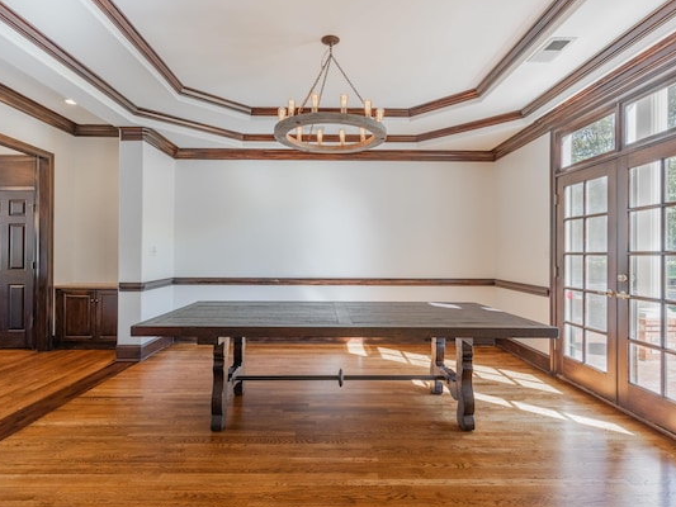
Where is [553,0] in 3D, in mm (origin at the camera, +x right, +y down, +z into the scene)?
(1385, -1629, 2534)

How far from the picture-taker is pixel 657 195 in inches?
109

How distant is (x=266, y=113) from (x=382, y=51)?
5.61 ft

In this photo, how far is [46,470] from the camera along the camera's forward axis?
2133 mm

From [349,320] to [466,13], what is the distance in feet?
7.43

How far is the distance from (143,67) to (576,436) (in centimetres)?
427

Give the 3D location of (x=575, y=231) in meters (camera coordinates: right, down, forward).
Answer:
(2.26, -0.21, 3.76)

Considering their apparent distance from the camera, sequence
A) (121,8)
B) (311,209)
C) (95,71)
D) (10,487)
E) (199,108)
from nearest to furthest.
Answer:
(10,487), (121,8), (95,71), (199,108), (311,209)

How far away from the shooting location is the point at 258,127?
4.64 m

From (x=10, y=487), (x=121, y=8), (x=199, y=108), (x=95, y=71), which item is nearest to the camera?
(x=10, y=487)

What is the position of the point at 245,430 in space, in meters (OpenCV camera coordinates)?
(-0.65, 1.23, 2.67)

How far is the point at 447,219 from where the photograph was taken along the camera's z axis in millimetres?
5452

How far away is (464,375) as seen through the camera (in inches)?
109

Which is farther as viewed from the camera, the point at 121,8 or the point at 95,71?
the point at 95,71

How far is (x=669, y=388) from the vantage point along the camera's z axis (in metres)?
2.68

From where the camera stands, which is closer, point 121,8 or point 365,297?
point 121,8

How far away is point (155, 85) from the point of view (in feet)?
11.5

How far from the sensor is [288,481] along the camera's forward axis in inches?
82.1

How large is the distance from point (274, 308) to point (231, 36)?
2153mm

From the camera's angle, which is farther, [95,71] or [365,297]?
[365,297]

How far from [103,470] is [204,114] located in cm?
350

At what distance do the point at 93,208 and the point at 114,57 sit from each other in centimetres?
272

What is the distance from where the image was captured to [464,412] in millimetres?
2710
